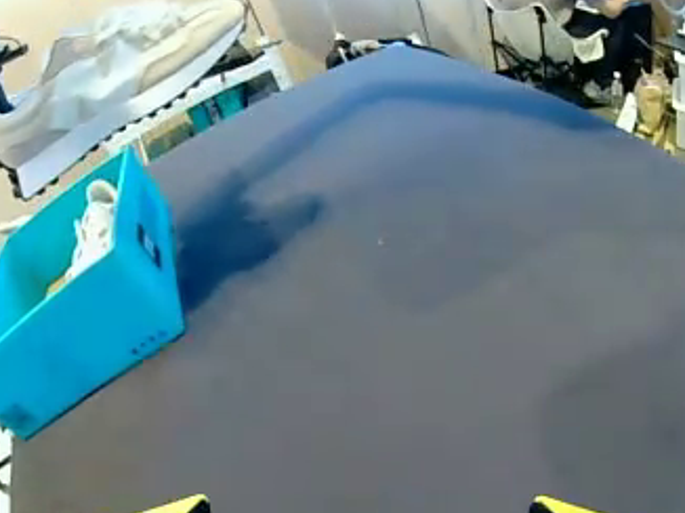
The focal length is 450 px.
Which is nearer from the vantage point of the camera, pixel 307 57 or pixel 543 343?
pixel 543 343

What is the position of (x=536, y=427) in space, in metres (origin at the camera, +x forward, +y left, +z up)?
(0.286, -0.143, -0.122)

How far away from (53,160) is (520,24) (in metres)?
2.08

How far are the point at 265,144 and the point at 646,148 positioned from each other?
2.074 ft

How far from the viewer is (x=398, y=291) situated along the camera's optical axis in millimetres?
431

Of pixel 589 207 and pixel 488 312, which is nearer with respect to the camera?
pixel 488 312

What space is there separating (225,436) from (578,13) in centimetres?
232.6

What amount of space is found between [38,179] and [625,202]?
0.61m

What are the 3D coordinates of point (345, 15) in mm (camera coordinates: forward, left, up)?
(2060, 4, 1253)

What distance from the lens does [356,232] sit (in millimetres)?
520

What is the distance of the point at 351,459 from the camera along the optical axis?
316 millimetres

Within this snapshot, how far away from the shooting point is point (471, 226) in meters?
0.47

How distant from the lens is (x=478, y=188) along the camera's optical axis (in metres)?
0.51

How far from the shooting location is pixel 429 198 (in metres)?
0.52

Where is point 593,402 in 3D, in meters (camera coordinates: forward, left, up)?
(0.283, -0.189, -0.104)

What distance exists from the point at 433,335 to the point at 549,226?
18.0 centimetres

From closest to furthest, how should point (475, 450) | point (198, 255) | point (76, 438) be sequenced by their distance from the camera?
point (475, 450)
point (76, 438)
point (198, 255)

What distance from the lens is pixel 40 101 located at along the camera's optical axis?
0.32 metres

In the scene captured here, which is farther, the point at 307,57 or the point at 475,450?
the point at 307,57

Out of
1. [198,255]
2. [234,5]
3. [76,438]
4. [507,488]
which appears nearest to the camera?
[507,488]

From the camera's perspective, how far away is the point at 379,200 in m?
0.55

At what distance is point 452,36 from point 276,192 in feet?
6.48

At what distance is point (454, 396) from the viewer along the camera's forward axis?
328 mm
